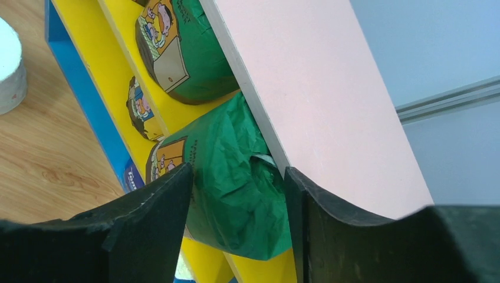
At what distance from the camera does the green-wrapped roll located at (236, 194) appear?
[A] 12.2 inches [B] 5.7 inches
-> [B]
